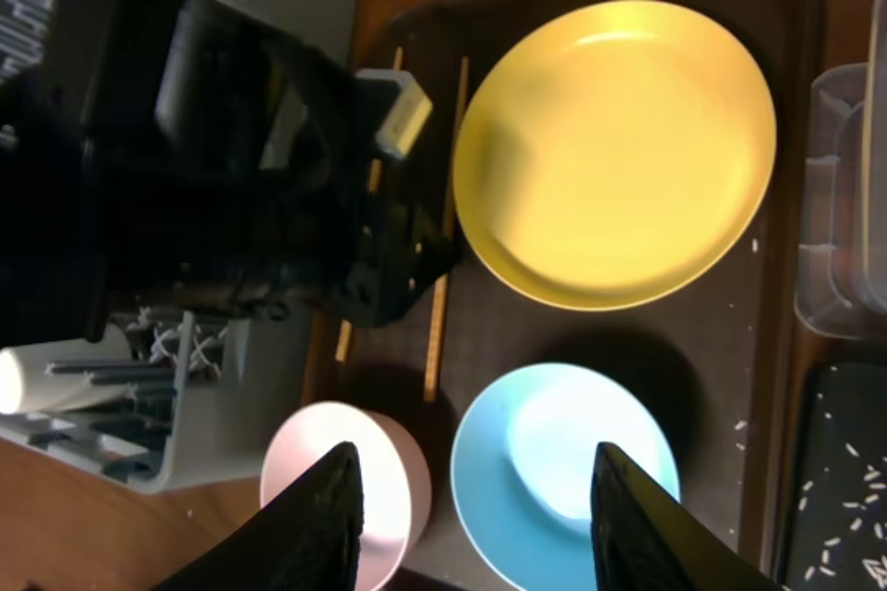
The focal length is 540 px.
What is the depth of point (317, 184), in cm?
24.3
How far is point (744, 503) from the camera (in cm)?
27.3
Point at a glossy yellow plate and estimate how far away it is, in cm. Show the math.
Location: (615, 158)
Endpoints: (455, 155), (774, 155)
Span in pixels = 774 − 455 = 319 px
Physical span ≈ 18.4 cm
Depth = focal length × physical span / span in pixels = 540 × 18.4 / 319 = 31.1 cm
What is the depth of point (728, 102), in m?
0.287
